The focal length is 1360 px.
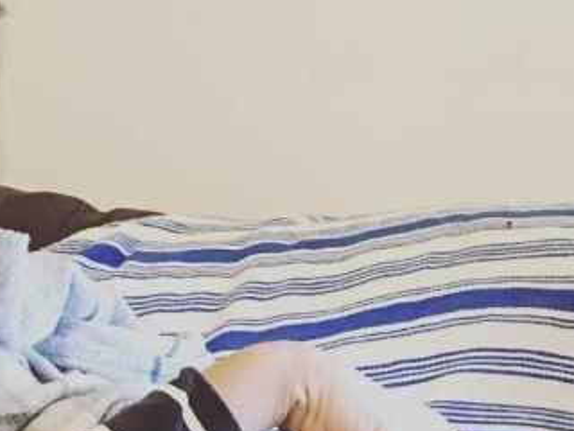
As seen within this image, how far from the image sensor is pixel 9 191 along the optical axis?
4.69ft

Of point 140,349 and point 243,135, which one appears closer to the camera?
point 140,349

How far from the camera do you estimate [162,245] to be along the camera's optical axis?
130 cm

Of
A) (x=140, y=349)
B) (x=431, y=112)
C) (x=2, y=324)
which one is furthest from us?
(x=431, y=112)

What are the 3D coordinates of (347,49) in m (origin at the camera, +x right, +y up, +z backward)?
(0.07, 0.19, -1.58)

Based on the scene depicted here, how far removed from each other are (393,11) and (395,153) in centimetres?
17

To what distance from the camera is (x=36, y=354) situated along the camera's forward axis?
0.92 meters

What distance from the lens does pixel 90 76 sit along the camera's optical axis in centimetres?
168

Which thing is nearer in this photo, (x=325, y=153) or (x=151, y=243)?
(x=151, y=243)

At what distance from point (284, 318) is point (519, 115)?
1.47 feet

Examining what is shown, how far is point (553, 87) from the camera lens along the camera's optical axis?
4.88 feet

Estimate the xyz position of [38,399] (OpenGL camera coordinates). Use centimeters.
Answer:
(-15, -11, -82)

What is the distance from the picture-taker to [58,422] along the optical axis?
0.80 m

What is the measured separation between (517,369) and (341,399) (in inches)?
12.4

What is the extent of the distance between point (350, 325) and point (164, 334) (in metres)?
0.16

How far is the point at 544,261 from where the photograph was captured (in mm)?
1149

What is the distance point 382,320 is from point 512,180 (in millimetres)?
393

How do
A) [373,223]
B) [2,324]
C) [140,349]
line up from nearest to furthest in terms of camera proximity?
[2,324]
[140,349]
[373,223]

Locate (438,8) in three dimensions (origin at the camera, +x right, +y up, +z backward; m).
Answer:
(0.17, 0.23, -1.55)

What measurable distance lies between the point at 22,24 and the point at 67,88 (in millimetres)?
112

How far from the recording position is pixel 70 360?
0.98 m

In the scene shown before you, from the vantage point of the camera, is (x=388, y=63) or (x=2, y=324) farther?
(x=388, y=63)

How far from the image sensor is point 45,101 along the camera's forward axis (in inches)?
66.7
